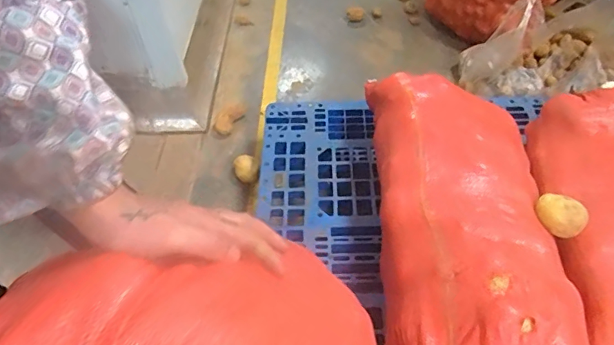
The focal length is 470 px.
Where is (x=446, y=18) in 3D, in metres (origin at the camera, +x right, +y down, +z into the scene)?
(0.494, -0.543, 1.676)

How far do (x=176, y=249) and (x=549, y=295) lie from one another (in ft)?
1.93

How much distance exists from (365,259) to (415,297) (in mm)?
268

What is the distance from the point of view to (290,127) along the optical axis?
1278 mm

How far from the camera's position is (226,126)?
147.4 cm

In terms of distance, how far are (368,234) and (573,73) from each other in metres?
0.79

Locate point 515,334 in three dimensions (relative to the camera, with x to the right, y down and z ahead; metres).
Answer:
(0.293, 0.227, 0.664)

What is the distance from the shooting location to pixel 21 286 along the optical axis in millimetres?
397

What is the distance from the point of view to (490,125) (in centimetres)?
96.7

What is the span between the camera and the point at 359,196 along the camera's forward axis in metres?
1.12

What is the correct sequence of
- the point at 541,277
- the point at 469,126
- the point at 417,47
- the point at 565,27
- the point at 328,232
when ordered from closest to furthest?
the point at 541,277 < the point at 469,126 < the point at 328,232 < the point at 565,27 < the point at 417,47

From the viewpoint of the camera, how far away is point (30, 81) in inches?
13.69

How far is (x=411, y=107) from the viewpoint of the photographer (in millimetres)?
1012

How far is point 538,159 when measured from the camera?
3.184 feet

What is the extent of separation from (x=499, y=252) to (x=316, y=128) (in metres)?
0.64

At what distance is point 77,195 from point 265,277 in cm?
16.8

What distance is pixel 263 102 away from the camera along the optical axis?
4.953 ft

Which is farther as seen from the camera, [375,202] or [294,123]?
[294,123]

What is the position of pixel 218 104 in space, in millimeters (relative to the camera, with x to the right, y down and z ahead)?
(-295, -226, 1576)

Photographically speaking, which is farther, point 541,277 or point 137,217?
point 541,277

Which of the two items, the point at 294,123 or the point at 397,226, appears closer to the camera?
the point at 397,226

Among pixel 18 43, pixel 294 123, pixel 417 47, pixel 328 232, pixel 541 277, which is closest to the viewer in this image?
pixel 18 43

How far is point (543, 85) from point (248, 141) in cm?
88.2
